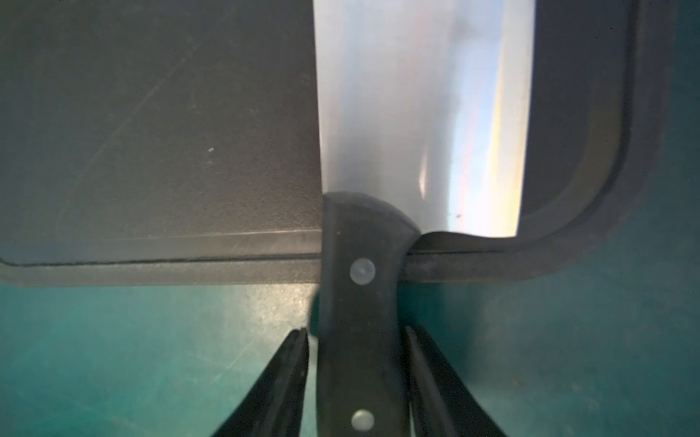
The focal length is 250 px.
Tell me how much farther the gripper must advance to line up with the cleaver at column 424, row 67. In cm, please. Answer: Roughly 2.5cm.
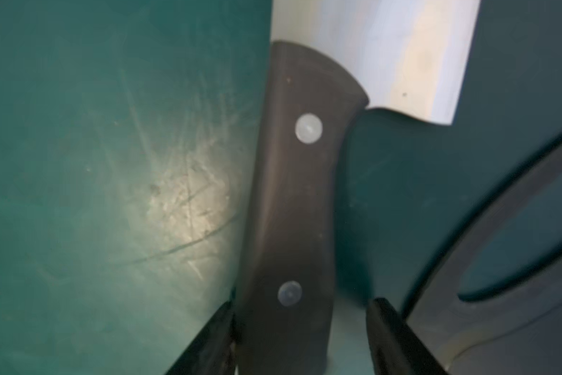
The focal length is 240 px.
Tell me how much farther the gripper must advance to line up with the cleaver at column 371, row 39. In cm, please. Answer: Roughly 1.9cm.
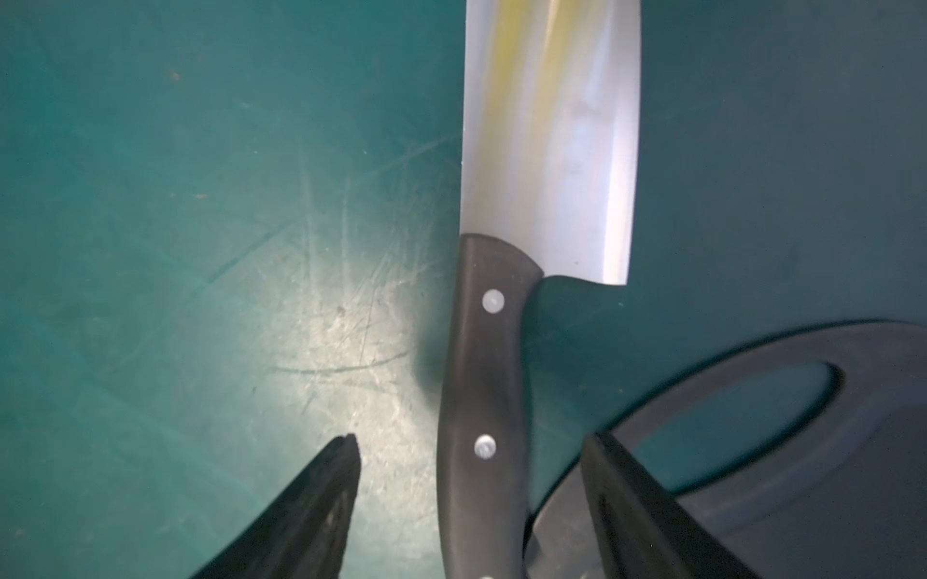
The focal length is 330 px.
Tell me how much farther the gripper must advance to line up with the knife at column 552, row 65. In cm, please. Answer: Roughly 7.5cm.
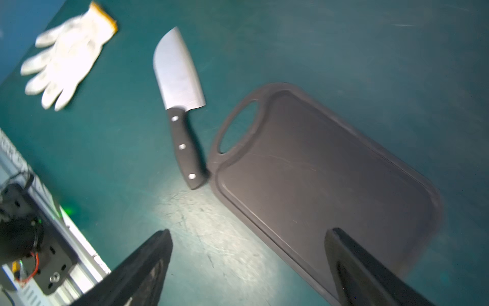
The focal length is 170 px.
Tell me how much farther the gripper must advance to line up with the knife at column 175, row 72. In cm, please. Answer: Roughly 26.5cm.
